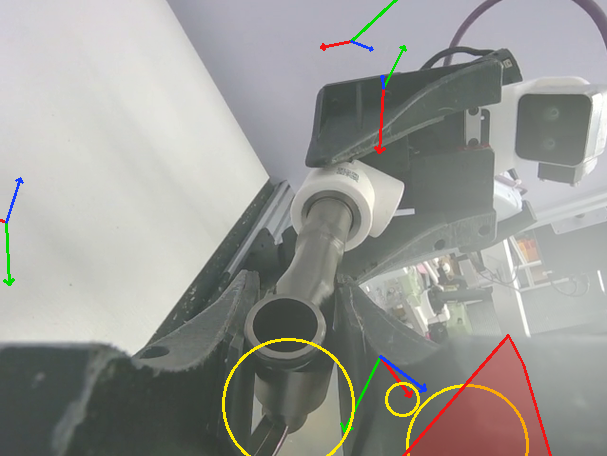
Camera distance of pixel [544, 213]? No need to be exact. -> Around 821 mm
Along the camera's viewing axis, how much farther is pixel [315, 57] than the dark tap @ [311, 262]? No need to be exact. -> Around 601 mm
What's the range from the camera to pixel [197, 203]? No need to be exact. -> Around 564 mm
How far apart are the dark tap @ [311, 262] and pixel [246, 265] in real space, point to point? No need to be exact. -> Around 495 mm
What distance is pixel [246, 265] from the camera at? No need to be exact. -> Around 616 mm
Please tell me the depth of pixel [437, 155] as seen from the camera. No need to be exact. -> Around 235 mm
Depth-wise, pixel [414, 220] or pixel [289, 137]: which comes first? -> Pixel [414, 220]
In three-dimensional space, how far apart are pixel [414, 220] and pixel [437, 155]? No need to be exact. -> Around 43 mm
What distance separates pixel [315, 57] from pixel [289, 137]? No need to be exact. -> Around 171 mm
